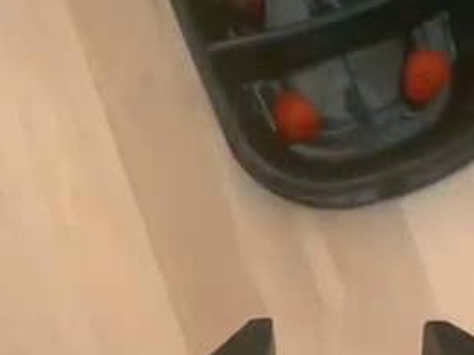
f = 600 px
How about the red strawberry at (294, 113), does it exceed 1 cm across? yes
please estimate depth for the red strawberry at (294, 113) 0.307 m
